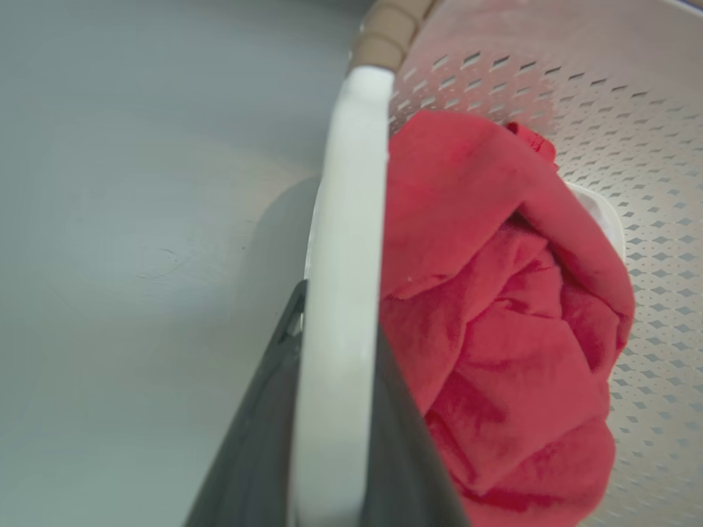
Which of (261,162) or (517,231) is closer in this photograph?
(517,231)

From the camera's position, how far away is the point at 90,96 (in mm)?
190

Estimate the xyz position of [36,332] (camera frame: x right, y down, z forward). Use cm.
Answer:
(-17.2, 3.8, 17.7)

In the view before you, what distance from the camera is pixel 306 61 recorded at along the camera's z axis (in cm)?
22.9

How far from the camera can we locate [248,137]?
218 mm

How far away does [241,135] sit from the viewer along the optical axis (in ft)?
0.711

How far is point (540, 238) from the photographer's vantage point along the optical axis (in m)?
0.136

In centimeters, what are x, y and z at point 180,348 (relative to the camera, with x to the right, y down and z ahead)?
(-10.0, 5.0, 20.0)

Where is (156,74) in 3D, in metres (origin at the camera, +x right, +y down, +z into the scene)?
(-0.114, -0.111, 0.202)

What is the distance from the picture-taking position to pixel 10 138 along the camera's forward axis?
0.176 metres

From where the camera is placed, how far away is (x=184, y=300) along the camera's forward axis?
0.203m

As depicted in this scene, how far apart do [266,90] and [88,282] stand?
0.509ft

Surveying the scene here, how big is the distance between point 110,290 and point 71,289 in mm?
20

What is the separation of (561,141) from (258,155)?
18.2 cm

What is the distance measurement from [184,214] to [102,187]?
4.7 cm

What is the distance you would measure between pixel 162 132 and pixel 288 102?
78 mm

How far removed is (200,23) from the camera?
0.687 feet

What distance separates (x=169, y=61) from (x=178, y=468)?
241 millimetres

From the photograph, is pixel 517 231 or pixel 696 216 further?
pixel 696 216

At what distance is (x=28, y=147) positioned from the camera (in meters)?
0.180
